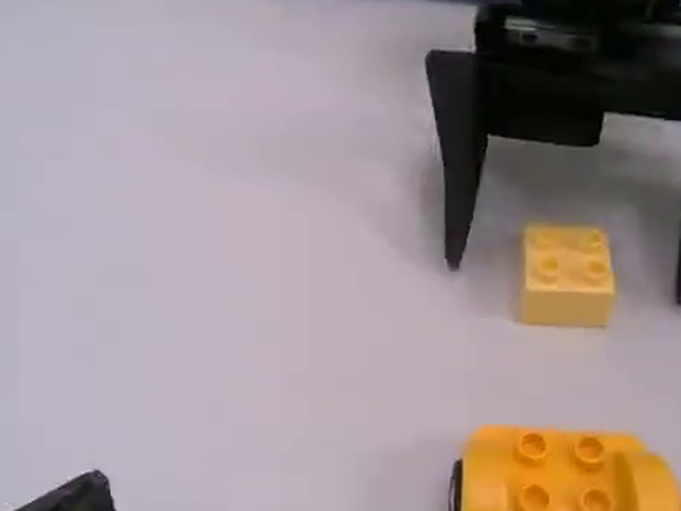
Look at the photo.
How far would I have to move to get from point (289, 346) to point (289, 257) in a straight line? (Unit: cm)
4.6

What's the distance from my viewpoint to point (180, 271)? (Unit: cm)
26.9

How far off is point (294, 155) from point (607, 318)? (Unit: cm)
16.9

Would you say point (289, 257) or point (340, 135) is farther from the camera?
point (340, 135)

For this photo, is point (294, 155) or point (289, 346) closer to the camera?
point (289, 346)

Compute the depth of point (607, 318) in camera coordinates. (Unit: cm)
22.6

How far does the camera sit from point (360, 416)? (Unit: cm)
21.3

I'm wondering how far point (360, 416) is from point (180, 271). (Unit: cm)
10.1

